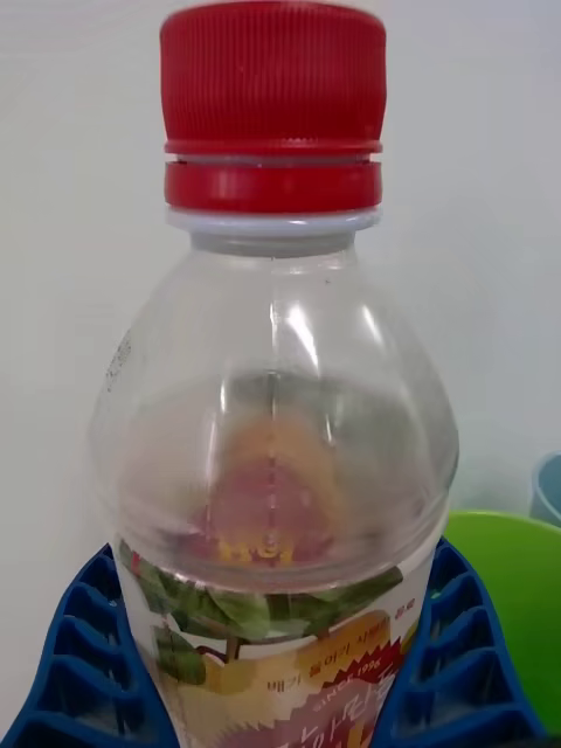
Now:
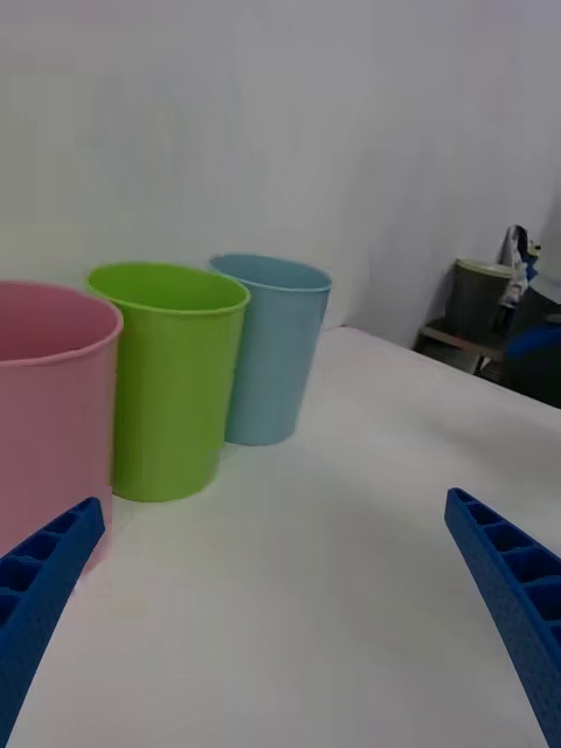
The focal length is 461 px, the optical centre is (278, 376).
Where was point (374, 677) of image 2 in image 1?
out of view
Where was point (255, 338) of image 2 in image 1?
out of view
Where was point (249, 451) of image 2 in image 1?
out of view
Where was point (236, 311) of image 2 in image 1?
out of view
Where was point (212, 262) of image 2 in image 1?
[534, 484]
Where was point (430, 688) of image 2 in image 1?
out of view
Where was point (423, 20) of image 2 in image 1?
out of view
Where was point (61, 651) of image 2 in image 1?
out of view
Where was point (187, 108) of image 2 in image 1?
[491, 265]
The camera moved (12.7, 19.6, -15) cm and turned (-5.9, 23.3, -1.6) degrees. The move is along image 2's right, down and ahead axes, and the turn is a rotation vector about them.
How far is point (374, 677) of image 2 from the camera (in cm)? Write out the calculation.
Match in image 1: out of view, so can't triangulate
Estimated depth ≈ 36.4 cm
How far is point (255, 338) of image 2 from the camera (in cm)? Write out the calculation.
Match in image 1: out of view, so can't triangulate
Estimated depth ≈ 54.7 cm
